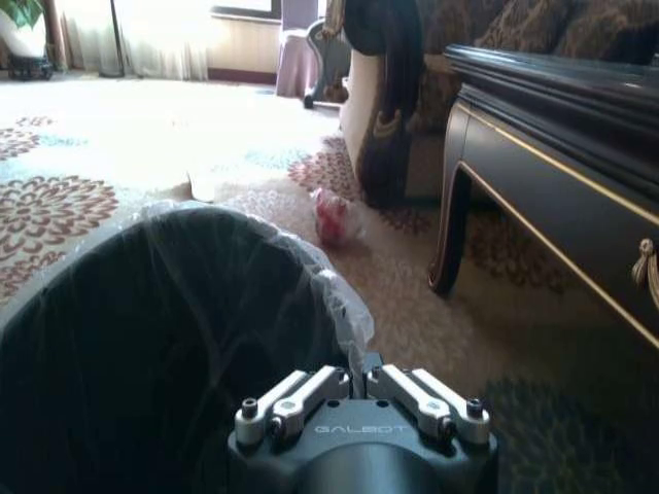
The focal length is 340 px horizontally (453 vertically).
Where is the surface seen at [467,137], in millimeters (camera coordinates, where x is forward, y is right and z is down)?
(834, 331, -218)

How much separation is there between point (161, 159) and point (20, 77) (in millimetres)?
2238

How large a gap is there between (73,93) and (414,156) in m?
2.742

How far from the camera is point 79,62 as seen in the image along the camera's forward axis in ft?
11.029

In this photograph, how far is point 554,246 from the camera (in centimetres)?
55.1

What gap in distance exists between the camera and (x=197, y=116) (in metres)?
2.339

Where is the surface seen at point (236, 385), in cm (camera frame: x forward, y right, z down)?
(25.8, -7.6, 7.6)

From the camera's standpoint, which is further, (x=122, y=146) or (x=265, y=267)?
(x=122, y=146)

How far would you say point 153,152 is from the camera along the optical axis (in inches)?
67.54

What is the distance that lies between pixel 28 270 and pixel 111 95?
216.3 centimetres

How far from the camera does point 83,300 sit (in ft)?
0.708

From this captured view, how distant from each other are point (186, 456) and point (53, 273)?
0.443 feet

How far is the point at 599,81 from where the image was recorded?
0.454m

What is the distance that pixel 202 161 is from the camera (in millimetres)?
1690

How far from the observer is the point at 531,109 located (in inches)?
24.06

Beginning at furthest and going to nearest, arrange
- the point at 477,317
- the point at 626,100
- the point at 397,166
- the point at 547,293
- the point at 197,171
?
1. the point at 197,171
2. the point at 397,166
3. the point at 547,293
4. the point at 477,317
5. the point at 626,100

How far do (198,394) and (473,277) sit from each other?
3.305 feet

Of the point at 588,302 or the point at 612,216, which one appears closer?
the point at 612,216

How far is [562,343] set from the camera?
884 mm

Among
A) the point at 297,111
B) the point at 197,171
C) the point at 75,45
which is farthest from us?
the point at 75,45

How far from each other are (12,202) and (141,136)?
0.794 metres

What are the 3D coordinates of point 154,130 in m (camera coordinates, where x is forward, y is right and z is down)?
(2.027, -1.094, -0.565)

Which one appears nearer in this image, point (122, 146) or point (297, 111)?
point (122, 146)
